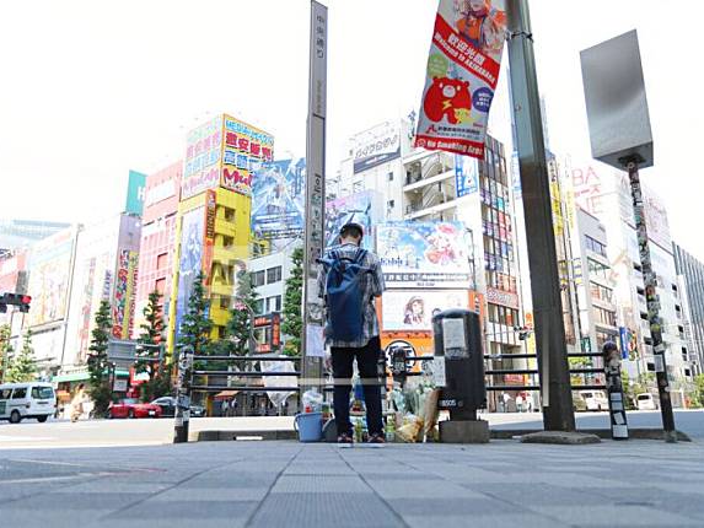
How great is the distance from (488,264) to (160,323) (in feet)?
81.0

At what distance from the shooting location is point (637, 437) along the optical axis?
562 cm

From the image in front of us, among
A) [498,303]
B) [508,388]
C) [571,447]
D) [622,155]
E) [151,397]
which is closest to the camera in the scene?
[571,447]

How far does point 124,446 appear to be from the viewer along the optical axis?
16.8 feet

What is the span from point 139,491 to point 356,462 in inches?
52.8

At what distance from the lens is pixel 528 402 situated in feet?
131

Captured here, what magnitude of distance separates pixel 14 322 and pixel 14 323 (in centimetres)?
28

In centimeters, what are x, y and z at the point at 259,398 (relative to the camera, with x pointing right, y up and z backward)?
(-676, -990, -4214)

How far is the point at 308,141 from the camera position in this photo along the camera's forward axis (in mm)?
6837

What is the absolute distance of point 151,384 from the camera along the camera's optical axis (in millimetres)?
37114

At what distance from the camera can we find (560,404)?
5.12 metres

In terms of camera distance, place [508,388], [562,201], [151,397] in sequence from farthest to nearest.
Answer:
[562,201], [151,397], [508,388]

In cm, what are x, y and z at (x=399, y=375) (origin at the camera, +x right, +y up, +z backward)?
(52, -121, -619)

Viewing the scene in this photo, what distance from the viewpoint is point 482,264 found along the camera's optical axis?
43.8 meters

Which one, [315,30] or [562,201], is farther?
[562,201]

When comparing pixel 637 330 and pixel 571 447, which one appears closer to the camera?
pixel 571 447

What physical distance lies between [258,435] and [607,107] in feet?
15.8

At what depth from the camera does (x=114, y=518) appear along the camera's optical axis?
120 centimetres

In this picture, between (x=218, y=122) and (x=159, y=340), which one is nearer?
(x=159, y=340)

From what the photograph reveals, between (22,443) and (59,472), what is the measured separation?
515 centimetres

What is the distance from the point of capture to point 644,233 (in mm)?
5252

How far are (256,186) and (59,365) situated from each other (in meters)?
28.9

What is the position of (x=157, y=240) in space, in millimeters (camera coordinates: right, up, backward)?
(-16928, 2091, -50260)
